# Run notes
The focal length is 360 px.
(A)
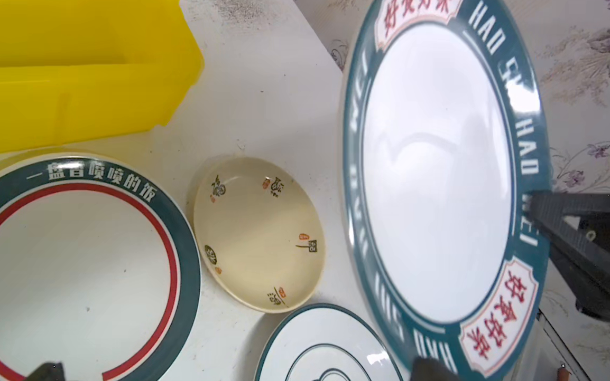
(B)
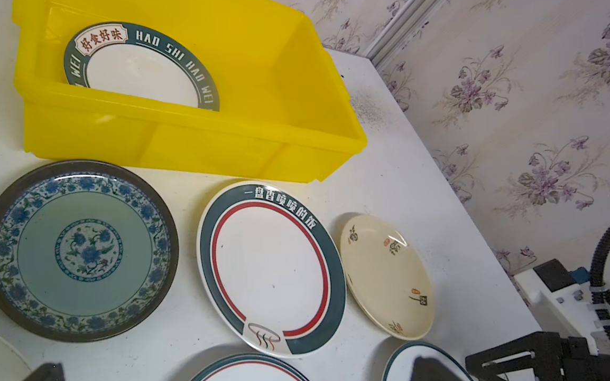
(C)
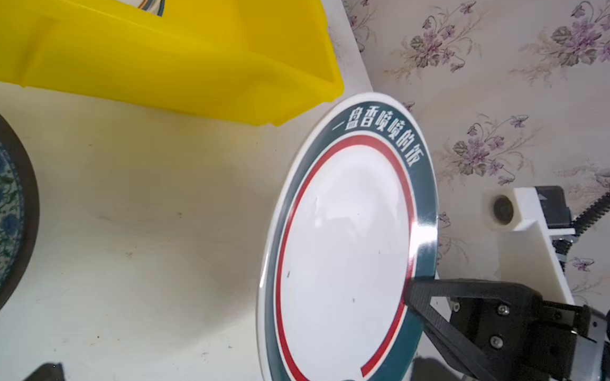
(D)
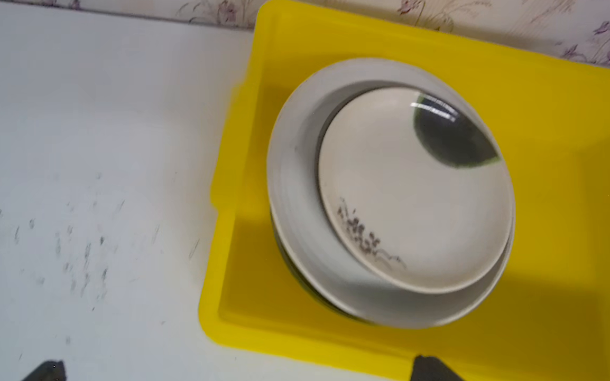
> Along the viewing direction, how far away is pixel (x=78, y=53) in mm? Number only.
330
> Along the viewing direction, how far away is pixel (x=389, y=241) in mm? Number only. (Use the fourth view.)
282
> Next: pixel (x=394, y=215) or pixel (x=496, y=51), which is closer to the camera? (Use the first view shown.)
pixel (x=394, y=215)
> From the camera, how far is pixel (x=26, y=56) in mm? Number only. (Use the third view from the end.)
225
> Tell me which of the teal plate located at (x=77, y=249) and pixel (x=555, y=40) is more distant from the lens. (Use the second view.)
pixel (x=555, y=40)
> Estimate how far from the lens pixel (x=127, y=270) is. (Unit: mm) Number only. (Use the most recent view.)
288
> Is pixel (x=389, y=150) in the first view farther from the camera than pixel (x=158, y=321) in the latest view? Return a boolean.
false
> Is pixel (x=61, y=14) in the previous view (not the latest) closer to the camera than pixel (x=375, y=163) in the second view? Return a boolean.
true
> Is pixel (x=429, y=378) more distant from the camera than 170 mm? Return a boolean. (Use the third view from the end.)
false
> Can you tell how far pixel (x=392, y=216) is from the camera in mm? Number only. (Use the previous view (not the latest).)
254
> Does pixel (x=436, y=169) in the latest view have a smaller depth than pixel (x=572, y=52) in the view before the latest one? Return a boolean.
true
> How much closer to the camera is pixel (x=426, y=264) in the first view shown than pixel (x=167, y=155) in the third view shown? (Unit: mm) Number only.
102
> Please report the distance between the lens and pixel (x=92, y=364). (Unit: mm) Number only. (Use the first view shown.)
223
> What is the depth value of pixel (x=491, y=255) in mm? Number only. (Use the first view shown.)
212
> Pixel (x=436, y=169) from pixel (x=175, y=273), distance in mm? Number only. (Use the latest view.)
233
